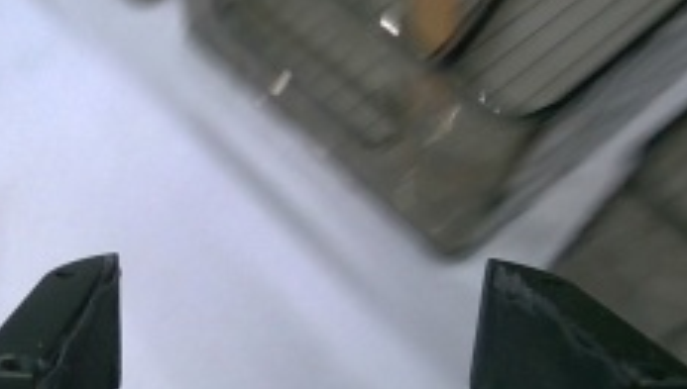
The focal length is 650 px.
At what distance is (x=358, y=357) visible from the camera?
202 mm

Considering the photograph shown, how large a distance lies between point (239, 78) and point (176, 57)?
0.032 metres

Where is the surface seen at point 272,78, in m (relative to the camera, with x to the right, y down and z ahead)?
(-0.026, -0.041, 0.234)

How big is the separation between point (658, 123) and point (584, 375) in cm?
20.5

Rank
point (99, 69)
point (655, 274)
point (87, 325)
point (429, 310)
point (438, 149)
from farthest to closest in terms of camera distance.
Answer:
1. point (99, 69)
2. point (429, 310)
3. point (438, 149)
4. point (655, 274)
5. point (87, 325)

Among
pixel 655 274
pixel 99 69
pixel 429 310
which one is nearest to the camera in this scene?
pixel 655 274

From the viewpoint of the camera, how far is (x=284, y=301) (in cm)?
21.1

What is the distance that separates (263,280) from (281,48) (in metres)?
0.077

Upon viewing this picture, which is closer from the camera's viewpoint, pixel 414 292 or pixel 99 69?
pixel 414 292

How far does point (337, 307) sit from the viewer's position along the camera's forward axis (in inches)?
8.29

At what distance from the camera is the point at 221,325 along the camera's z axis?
8.04 inches

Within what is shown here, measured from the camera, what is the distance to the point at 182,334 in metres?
0.202

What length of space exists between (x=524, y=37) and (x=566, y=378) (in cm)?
22.0

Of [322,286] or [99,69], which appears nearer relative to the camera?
[322,286]

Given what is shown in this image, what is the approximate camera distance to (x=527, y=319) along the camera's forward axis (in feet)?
0.297

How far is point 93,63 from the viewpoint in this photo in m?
0.261

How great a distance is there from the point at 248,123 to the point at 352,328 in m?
0.090

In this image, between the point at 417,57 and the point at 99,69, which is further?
the point at 99,69

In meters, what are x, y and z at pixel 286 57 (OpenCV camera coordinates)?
(-0.019, -0.045, 0.218)

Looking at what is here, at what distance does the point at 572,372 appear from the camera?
80mm

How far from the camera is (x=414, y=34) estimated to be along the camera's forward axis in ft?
0.889

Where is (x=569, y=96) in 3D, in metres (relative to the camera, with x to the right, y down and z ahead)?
(0.051, -0.022, 0.163)
